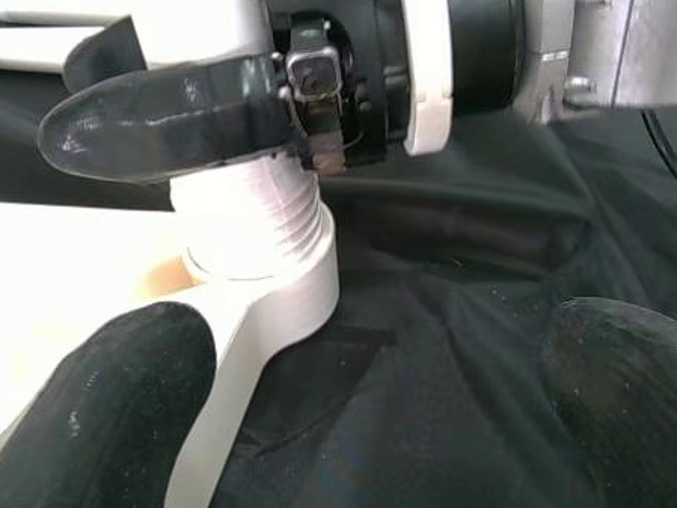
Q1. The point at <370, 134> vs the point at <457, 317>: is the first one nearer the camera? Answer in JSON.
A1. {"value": true}

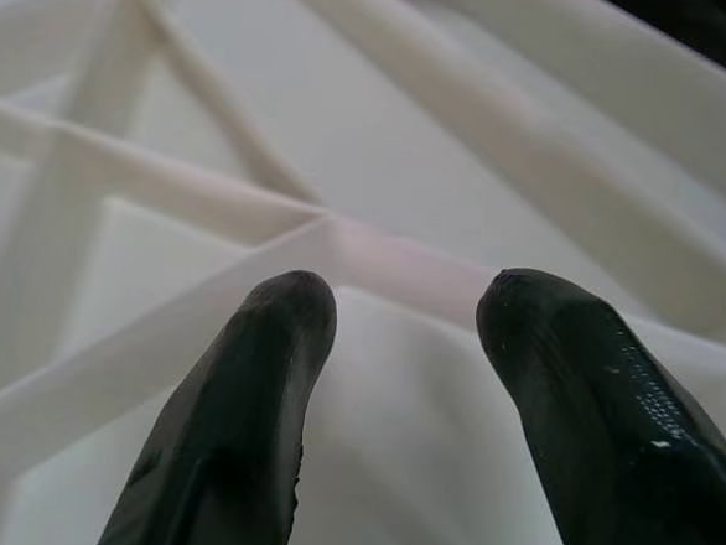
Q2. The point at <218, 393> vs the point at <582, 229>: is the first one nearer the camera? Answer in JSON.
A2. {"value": true}

